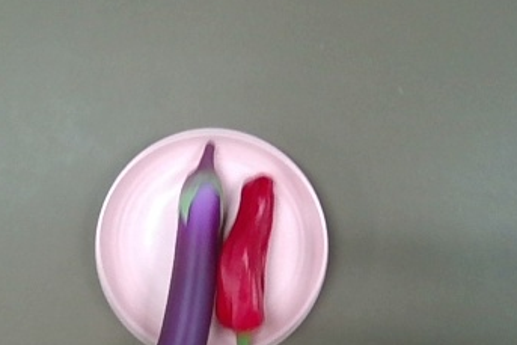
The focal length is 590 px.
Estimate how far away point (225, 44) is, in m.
0.50
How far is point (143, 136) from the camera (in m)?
0.52
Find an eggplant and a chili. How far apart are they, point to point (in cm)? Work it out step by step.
Eggplant: pixel (187, 300), depth ≈ 47.1 cm
Chili: pixel (244, 262), depth ≈ 47.8 cm
Difference in the image plane ≈ 5.6 cm
Depth difference = 47.8 - 47.1 = 0.7 cm
Distance = √(difference in the image plane² + depth difference²) = √(5.6² + 0.7²) = 5.6 cm
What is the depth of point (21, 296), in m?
0.55
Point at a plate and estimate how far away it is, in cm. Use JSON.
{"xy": [139, 232], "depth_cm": 52.0}
